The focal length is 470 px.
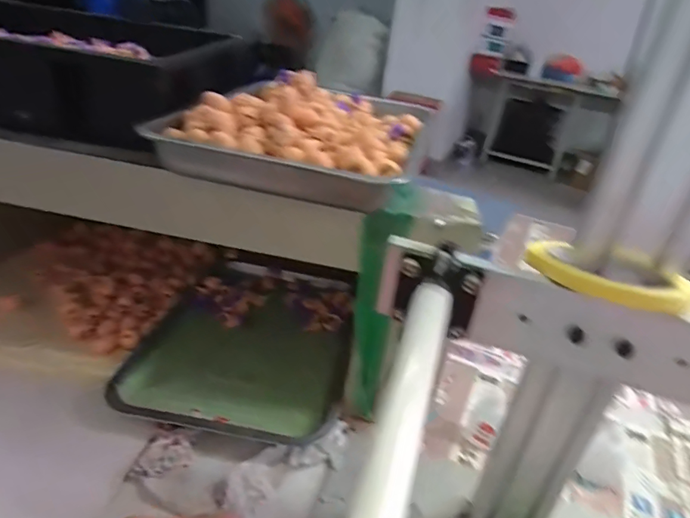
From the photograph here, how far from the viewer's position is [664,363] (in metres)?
0.300

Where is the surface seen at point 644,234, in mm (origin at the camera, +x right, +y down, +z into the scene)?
(182, -15, 279)

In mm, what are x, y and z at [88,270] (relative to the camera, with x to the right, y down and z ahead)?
(-426, 18, 790)

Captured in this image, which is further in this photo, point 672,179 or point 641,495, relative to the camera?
point 641,495

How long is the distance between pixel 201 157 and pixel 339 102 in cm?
23.7

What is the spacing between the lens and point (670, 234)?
0.904ft

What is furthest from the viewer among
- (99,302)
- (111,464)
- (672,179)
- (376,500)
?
(99,302)

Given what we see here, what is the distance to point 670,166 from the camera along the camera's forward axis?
0.851 feet

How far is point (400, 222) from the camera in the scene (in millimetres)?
436

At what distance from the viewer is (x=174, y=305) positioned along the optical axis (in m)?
0.678

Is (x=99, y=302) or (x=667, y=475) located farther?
(x=99, y=302)

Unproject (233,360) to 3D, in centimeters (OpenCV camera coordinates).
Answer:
(-14.7, 13.4, 62.4)

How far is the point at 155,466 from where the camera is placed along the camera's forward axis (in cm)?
49.1

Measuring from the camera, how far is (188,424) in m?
0.518

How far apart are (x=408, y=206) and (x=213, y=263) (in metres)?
0.440

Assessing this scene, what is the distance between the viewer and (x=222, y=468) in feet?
1.634

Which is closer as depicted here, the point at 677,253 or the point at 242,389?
the point at 677,253

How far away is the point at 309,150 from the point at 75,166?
263mm

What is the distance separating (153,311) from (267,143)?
37.1 cm

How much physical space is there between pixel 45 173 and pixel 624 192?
537 mm

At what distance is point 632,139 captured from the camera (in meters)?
0.260

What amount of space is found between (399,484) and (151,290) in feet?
2.007

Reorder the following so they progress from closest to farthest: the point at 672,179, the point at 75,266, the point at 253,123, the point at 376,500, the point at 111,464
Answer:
1. the point at 376,500
2. the point at 672,179
3. the point at 253,123
4. the point at 111,464
5. the point at 75,266
